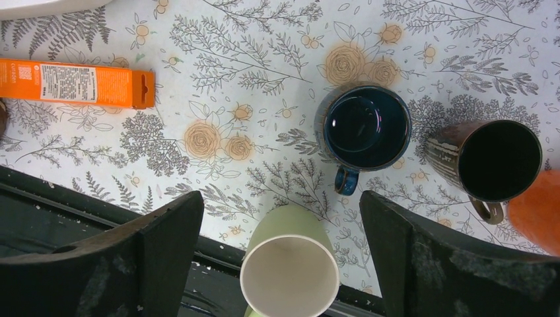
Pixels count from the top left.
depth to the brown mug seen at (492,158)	27 cm.
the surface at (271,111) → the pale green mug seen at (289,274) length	17 cm.
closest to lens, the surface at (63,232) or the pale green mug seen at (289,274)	The pale green mug seen at (289,274).
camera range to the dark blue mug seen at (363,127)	30 cm.
